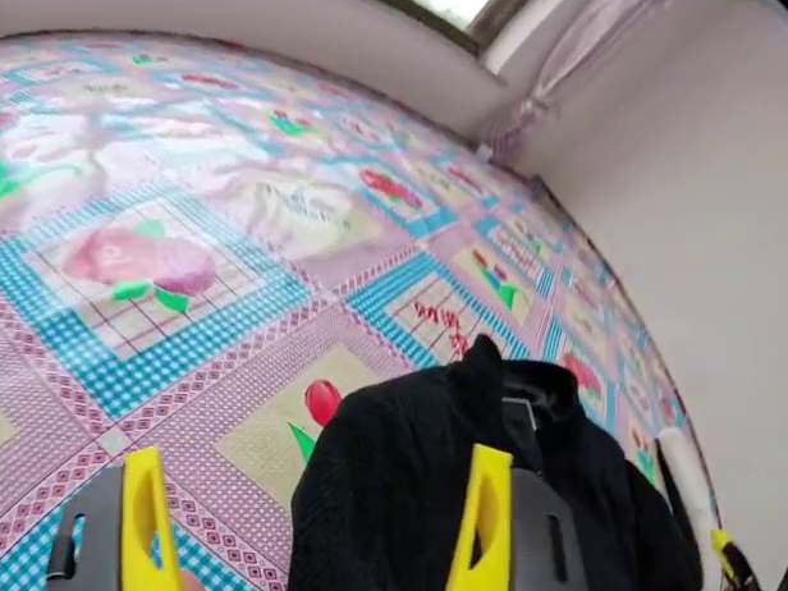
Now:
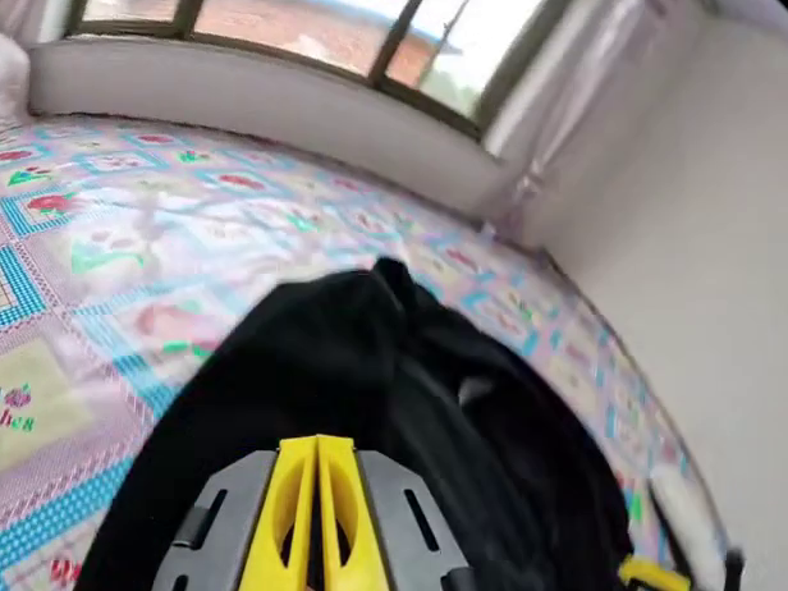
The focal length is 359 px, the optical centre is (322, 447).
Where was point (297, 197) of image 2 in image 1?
[278, 99]
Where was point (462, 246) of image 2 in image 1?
[461, 165]
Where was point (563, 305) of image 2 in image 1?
[564, 238]
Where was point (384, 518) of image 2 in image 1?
moved
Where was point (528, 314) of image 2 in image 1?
[537, 246]
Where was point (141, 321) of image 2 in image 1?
[77, 258]
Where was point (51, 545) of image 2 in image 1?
out of view
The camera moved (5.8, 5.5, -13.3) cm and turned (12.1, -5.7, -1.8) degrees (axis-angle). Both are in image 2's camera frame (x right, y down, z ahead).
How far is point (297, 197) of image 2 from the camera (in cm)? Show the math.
Same point in image 1: (278, 99)
Lens distortion: too large to triangulate
Depth ~ 87.4 cm
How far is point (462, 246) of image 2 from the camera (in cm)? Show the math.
Same point in image 1: (461, 165)
Lens distortion: too large to triangulate
Depth ~ 115.1 cm
